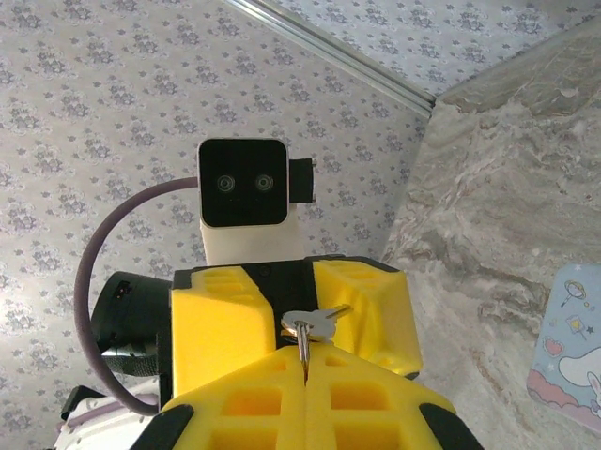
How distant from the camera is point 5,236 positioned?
25.42 inches

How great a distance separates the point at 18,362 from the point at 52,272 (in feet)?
0.550

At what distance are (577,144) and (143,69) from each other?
73.5 cm

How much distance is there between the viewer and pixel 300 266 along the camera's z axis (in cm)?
15.9

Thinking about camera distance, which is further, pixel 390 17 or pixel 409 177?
pixel 409 177

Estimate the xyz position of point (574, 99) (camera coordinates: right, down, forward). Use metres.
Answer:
(0.367, -0.169, 0.490)

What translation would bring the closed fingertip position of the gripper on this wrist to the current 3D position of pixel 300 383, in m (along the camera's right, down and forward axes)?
(-0.001, -0.005, -0.023)

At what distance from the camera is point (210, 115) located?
0.750m

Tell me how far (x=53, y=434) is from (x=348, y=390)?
834mm

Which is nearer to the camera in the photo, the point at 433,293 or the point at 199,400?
the point at 199,400

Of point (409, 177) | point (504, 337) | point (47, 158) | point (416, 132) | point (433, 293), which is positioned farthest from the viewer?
point (416, 132)

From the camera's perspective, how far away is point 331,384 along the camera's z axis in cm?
7.1

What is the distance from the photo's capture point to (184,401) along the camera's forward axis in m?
0.065

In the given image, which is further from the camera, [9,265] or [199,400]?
[9,265]

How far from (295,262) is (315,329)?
68mm

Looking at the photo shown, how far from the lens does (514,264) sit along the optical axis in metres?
0.480

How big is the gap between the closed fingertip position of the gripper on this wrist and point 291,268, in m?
0.067

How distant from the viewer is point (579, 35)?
52.3cm

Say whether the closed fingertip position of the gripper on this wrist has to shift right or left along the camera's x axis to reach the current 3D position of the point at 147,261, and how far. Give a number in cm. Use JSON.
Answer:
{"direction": "left", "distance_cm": 30.5}

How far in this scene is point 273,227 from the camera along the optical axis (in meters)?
0.160

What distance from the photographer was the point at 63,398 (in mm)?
672

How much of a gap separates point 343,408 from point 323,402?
1.0 cm

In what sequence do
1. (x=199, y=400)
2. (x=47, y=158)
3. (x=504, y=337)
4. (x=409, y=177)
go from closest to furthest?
(x=199, y=400), (x=504, y=337), (x=47, y=158), (x=409, y=177)

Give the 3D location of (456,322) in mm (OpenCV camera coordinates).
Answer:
(225, 144, 533)

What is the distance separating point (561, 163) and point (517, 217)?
8.6 cm

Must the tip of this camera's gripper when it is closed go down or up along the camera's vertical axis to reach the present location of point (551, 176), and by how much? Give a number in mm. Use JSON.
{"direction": "up", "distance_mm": 99}

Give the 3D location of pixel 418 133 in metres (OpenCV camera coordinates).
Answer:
(0.280, -0.220, 0.884)
